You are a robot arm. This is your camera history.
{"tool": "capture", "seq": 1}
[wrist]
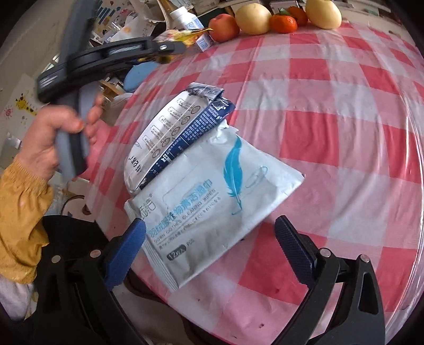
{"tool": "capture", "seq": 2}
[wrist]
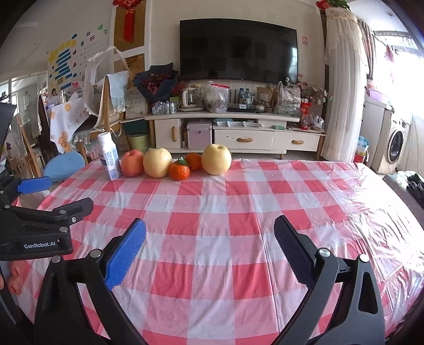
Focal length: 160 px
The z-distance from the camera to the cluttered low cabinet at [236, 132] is 1.393 m.
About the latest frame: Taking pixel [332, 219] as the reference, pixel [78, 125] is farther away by 0.790 m.
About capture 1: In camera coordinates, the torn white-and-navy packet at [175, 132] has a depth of 0.150 m.
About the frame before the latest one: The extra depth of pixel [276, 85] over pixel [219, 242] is 0.054 m.
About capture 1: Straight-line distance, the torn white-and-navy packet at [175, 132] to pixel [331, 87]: 0.180 m.
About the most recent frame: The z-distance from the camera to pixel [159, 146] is 1.485 m.
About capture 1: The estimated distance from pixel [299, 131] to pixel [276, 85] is 0.075 m.
